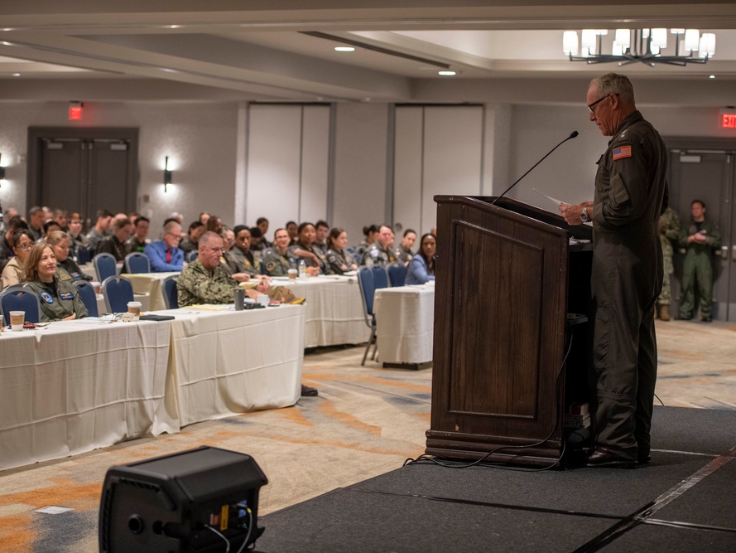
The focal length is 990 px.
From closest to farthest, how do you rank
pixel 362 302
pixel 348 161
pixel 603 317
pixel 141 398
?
pixel 603 317
pixel 141 398
pixel 362 302
pixel 348 161

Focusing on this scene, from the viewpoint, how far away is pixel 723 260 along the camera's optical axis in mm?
13689

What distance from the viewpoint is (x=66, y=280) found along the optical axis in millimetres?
6447

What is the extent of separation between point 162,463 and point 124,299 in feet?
15.5

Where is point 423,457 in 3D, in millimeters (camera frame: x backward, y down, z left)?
(-3919, 716, -220)

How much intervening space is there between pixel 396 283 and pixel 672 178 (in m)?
5.67

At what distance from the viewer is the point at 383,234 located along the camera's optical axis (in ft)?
37.6

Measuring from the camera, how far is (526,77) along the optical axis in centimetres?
1292

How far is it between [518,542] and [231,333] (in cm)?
383

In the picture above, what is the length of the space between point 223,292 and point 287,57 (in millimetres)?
5206

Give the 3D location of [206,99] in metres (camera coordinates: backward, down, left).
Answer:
(-14.31, -2.55, 2.34)

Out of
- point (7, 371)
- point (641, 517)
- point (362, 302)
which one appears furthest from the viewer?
point (362, 302)

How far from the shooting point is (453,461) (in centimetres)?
384

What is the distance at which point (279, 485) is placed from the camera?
16.0 feet

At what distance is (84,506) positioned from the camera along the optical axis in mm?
4406

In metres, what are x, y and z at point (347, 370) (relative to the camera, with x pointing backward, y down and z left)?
(-8.70, 0.82, 0.18)

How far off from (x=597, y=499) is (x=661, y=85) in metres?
10.5

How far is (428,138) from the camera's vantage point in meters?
13.9

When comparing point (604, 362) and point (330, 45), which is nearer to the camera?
point (604, 362)

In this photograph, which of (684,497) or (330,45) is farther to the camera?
(330,45)

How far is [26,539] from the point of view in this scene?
3.92 meters

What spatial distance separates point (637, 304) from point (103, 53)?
7.60 meters

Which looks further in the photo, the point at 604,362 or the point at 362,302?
the point at 362,302
